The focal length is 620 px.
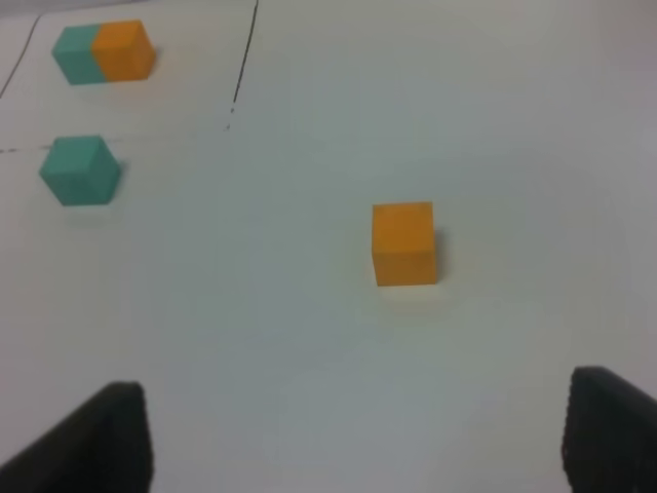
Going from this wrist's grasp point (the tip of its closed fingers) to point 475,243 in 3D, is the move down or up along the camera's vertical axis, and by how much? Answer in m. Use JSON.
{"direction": "up", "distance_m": 0.032}

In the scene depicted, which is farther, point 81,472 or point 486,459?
point 486,459

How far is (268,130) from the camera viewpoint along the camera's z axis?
1.752ft

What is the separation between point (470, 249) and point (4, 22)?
1.952ft

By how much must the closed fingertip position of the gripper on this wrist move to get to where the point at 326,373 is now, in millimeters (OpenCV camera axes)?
(-5, 48, 265)

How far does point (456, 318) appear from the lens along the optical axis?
39.6 centimetres

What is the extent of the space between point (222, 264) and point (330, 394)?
131 millimetres

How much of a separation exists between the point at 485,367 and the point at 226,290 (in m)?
0.18

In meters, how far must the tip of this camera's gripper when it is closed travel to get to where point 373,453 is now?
0.25

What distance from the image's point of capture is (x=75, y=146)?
0.49 m

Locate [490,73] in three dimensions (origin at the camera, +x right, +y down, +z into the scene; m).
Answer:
(0.138, -0.150, 0.544)

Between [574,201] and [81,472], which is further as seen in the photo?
[574,201]

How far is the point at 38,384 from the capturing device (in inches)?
15.97

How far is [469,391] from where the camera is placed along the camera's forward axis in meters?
0.36

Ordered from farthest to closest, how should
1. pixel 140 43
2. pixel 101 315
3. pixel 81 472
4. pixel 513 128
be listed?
pixel 140 43, pixel 513 128, pixel 101 315, pixel 81 472

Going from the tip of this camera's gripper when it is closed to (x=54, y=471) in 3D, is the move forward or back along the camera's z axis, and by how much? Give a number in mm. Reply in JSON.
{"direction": "back", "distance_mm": 34}

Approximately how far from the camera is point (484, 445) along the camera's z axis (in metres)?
0.34

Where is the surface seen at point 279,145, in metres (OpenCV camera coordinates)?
(-0.043, -0.085, 0.521)

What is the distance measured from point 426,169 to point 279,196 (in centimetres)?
11.5

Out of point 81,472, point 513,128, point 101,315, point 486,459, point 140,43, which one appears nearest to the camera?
point 81,472

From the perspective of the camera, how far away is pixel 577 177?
457 mm

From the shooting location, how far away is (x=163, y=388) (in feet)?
1.29

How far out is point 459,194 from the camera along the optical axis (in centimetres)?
46.2

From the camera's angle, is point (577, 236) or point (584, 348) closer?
point (584, 348)

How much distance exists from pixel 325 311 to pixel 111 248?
17.7cm

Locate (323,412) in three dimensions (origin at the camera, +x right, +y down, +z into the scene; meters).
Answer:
(-0.004, 0.097, 0.369)

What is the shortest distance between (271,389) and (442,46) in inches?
14.18
